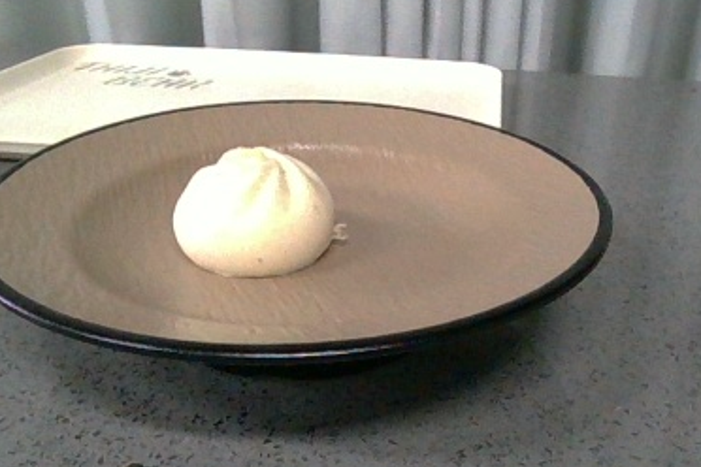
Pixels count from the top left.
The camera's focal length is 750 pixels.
Q: Work out which of the flat cream tray and the black-rimmed plate is closer to the camera.
A: the black-rimmed plate
Q: Tell me the width of the cream-white pleated bun in the real world. Use inches.
A: roughly 2.2 inches
Q: How far away does the cream-white pleated bun sit from the point where this was shot (inches)?
A: roughly 9.9 inches
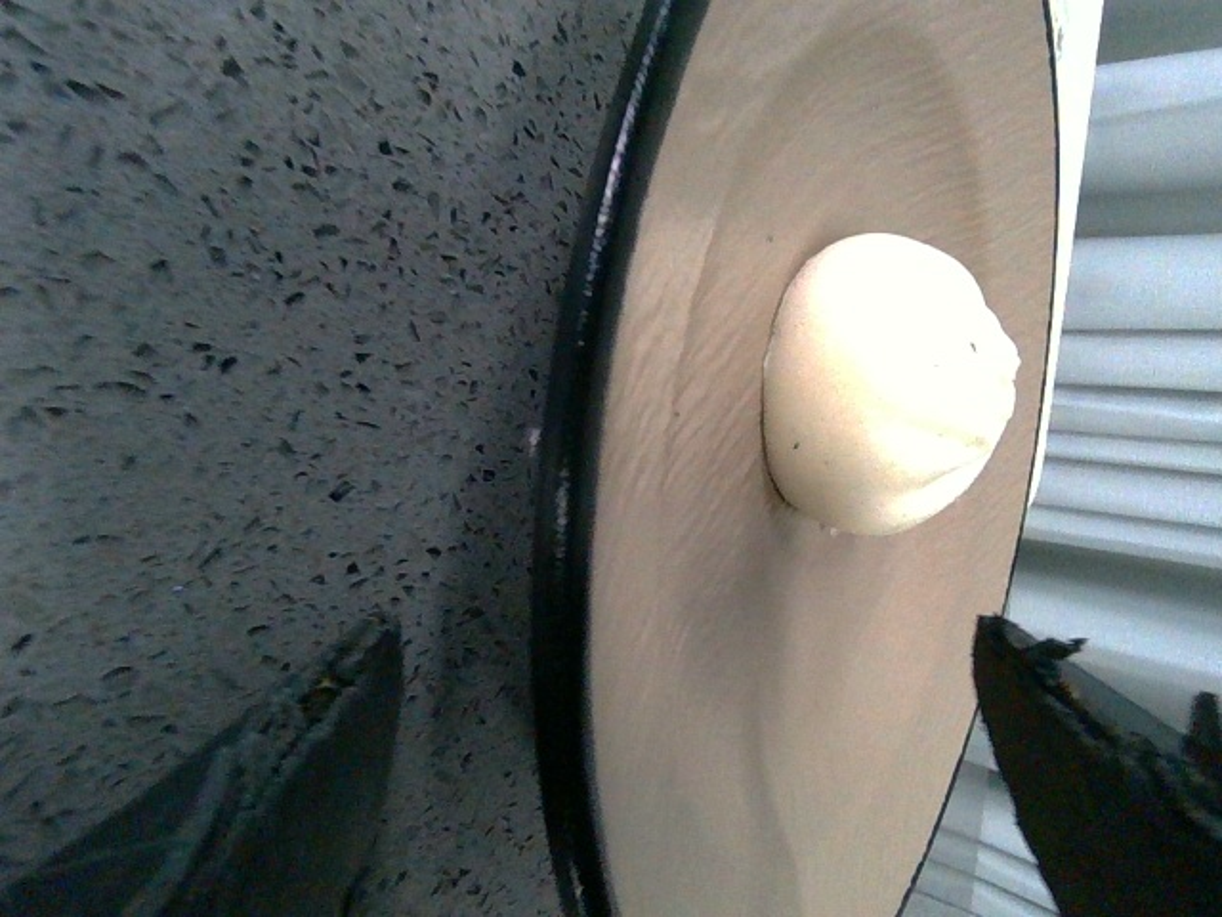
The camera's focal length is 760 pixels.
Q: Tell me the width of the bun in the real world. Use inches.
A: roughly 1.8 inches
Q: How far away does the bun sit from the point where this was shot (inches)?
A: roughly 4.9 inches
